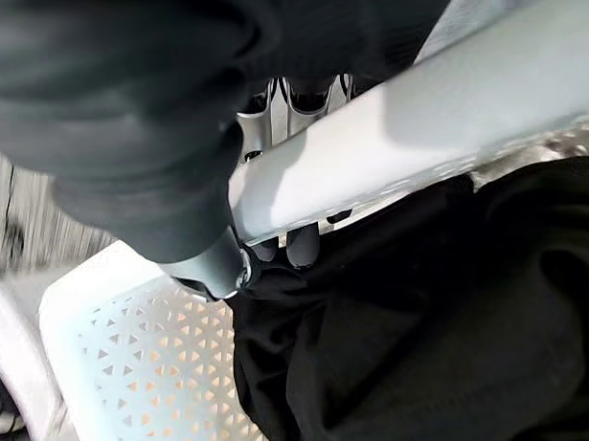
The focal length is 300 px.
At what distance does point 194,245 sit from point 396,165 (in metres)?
0.049

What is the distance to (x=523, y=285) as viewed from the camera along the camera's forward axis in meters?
0.110

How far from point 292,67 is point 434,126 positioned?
0.112ft

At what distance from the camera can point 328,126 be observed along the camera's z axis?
0.073m

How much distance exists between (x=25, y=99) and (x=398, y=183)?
7.3 cm

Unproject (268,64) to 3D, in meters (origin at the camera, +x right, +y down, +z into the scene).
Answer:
(-0.006, -0.033, 0.065)

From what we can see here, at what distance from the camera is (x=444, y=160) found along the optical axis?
6.6cm

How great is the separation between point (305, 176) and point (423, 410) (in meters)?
0.094

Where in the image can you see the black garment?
(446, 338)

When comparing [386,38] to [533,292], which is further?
[533,292]

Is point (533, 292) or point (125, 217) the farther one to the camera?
point (533, 292)

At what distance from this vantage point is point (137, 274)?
0.128 m

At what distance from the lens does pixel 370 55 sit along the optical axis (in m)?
0.076

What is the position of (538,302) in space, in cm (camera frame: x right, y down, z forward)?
(8.4, 2.9, 10.8)

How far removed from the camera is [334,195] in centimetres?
8.1

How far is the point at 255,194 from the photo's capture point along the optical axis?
0.292 ft

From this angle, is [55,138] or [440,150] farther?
[440,150]

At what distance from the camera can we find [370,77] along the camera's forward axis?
0.301 ft
